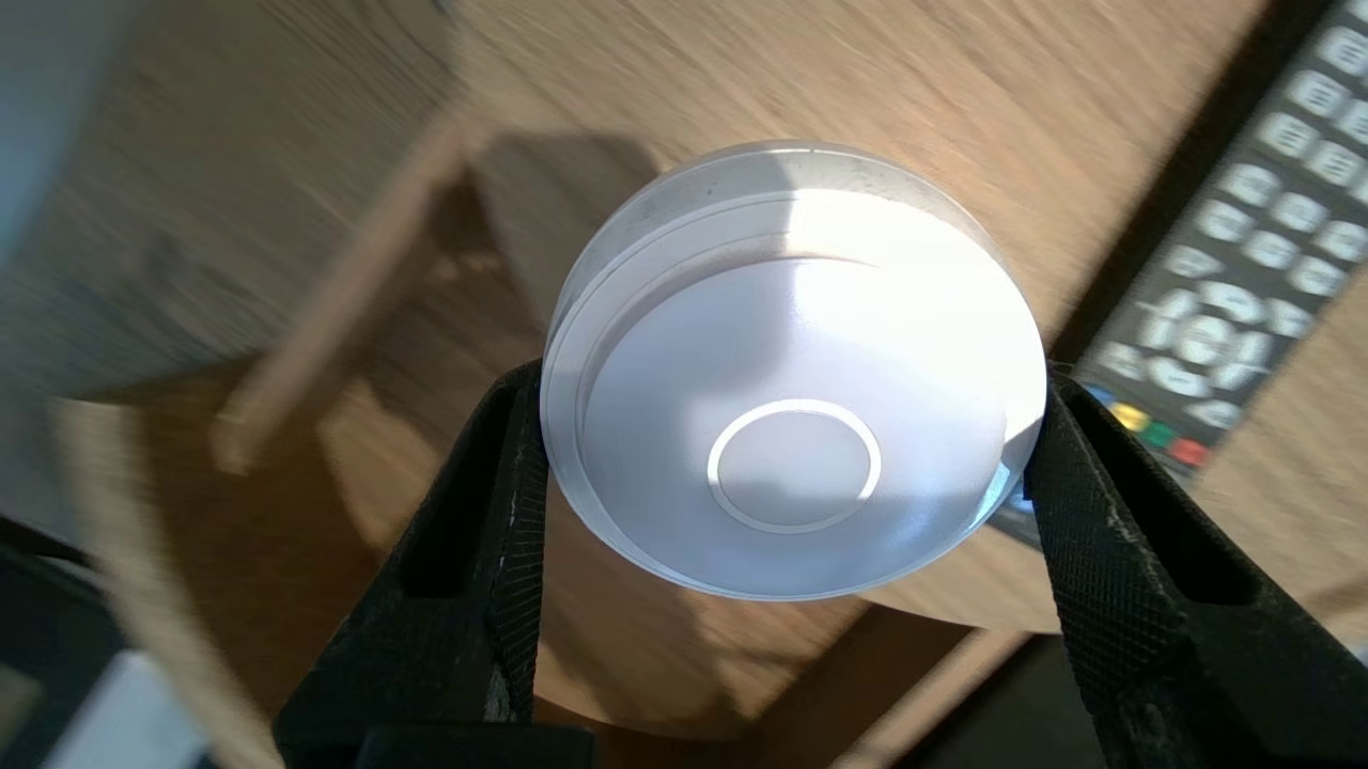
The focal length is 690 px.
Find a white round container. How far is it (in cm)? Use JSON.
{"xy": [812, 310], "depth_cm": 8.3}
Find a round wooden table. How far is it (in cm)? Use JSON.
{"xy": [854, 87], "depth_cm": 18.5}
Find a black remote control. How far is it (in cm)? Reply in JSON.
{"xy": [1228, 266], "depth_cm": 17.4}
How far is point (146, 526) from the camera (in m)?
0.215
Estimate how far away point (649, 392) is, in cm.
9.0
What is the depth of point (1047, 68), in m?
0.183
